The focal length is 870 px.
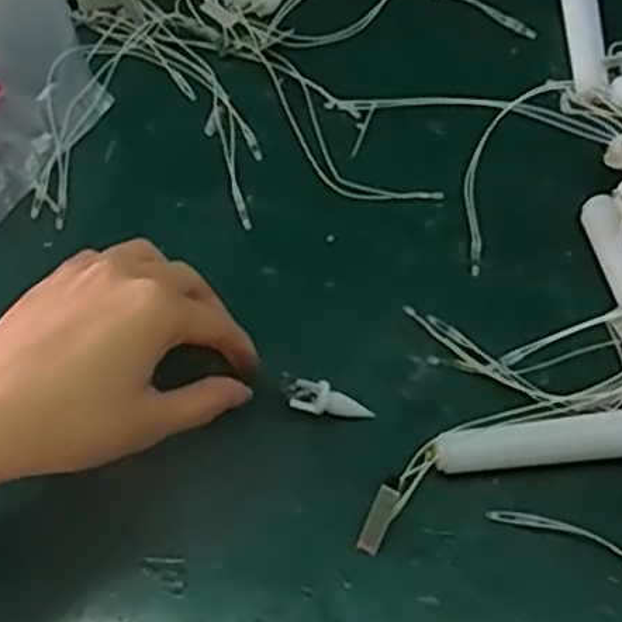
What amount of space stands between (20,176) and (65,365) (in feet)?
0.633

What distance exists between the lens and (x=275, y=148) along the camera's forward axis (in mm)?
476

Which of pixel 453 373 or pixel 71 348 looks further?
pixel 453 373

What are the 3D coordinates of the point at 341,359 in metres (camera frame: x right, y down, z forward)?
(0.014, 0.022, 0.399)

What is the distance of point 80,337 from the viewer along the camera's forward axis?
0.304 metres

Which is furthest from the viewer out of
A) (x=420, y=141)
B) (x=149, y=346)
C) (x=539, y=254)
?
(x=420, y=141)

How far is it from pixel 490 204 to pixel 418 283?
0.203 feet

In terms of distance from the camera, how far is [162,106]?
497mm

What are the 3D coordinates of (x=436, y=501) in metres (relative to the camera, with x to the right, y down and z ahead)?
(0.052, 0.079, 0.357)

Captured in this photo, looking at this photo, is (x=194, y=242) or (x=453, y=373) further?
(x=194, y=242)

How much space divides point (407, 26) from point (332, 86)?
65 millimetres

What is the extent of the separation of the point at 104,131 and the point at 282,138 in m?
0.100

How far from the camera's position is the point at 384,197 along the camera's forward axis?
0.456 meters

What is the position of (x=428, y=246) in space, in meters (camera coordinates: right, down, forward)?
(0.058, -0.032, 0.436)

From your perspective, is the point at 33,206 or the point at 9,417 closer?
the point at 9,417

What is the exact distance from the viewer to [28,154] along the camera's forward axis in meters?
0.459

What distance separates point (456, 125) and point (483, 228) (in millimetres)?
68

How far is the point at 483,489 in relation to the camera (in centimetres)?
36.0

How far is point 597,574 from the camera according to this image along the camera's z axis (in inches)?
13.38

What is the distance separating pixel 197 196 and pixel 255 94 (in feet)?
0.260

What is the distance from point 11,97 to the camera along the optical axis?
0.451 metres

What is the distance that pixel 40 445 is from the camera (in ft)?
0.969

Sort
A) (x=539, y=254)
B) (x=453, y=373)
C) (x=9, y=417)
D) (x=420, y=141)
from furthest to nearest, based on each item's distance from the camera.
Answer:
1. (x=420, y=141)
2. (x=539, y=254)
3. (x=453, y=373)
4. (x=9, y=417)
